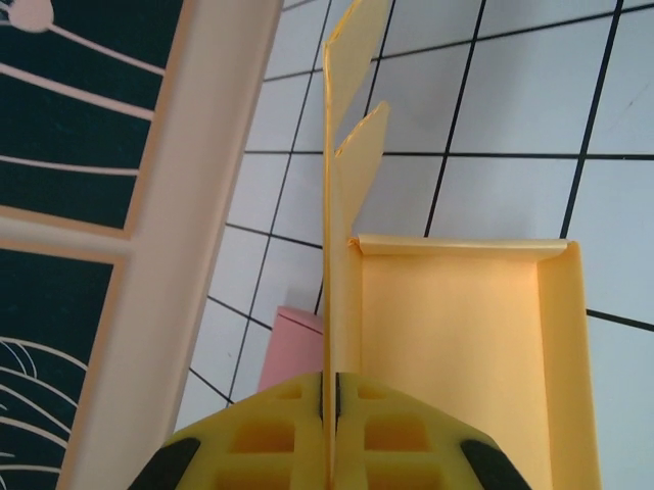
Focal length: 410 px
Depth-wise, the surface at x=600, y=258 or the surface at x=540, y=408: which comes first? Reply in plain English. The surface at x=540, y=408.
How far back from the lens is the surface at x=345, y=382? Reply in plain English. The depth is 8.4 cm.
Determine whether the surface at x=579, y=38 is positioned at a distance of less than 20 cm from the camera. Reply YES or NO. NO
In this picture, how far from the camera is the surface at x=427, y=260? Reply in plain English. Somewhere near 21.8 cm.
